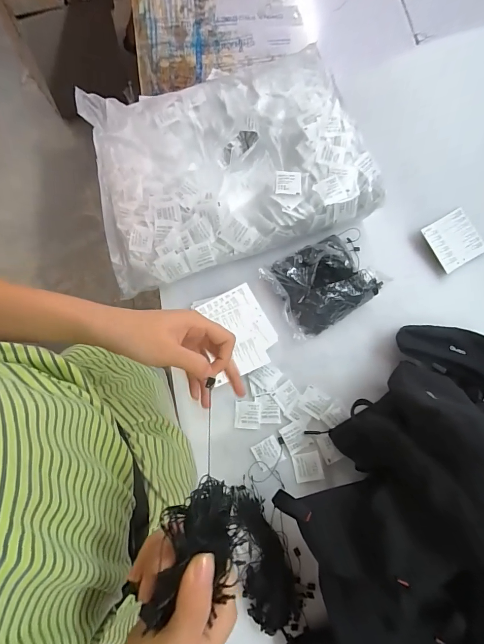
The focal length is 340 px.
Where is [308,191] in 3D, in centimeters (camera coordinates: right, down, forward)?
(10.5, -20.5, 53.7)

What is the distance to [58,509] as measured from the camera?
0.201 metres

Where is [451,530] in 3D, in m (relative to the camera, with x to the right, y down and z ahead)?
(0.221, 0.220, 0.353)

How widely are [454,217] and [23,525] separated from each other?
2.339 ft

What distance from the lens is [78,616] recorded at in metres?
0.231

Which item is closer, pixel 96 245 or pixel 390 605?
pixel 390 605

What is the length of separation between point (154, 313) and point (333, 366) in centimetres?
34.3

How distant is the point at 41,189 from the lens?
5.563 ft

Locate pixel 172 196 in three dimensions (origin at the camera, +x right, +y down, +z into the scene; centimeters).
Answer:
(-10.5, -19.1, 52.0)

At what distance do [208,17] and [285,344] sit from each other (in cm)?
74.6

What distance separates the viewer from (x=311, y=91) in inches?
23.10

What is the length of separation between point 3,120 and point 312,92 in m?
2.032

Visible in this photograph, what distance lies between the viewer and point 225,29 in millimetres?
754

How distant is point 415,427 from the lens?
1.252 feet

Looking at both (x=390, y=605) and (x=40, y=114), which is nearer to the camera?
(x=390, y=605)

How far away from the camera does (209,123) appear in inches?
22.91

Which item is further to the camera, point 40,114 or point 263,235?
point 40,114

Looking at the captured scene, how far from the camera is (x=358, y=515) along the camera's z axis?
0.386m

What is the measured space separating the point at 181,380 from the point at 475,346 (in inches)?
17.94

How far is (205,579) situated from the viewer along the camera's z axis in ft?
0.613

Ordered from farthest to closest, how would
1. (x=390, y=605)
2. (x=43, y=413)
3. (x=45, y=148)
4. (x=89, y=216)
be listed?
(x=45, y=148), (x=89, y=216), (x=390, y=605), (x=43, y=413)

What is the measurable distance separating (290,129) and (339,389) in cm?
43.3

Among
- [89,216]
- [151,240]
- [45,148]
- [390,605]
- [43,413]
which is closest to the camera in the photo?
[43,413]
